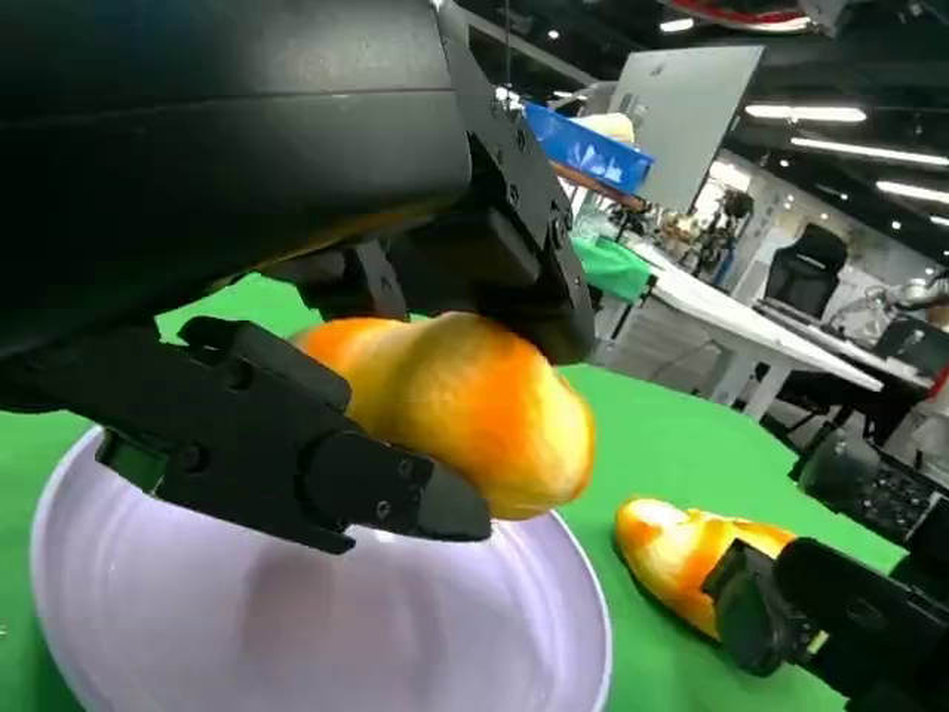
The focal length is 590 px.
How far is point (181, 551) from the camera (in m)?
0.197
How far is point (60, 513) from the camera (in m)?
0.168
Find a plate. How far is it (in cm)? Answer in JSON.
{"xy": [175, 608], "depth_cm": 17.6}
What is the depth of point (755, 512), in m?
0.438
